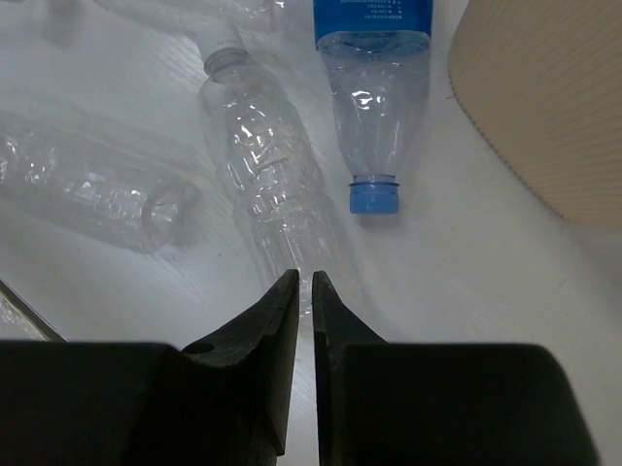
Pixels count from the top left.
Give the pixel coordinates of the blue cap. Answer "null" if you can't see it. (374, 197)
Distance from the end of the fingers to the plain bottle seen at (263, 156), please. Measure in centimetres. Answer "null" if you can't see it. 12.9
